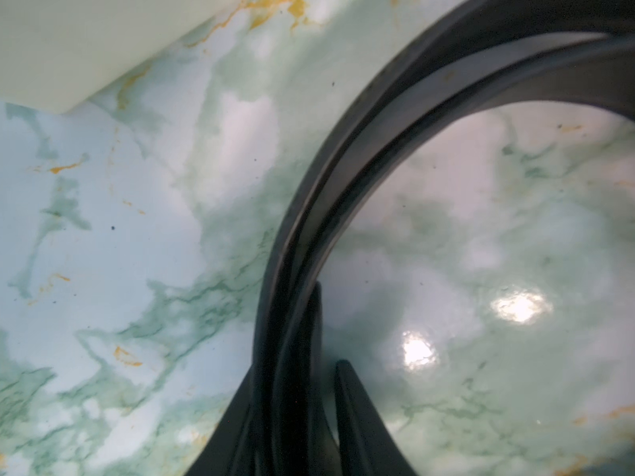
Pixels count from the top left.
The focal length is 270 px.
How far left or right of the fingertips is the black belt?
Left by 0.6 cm
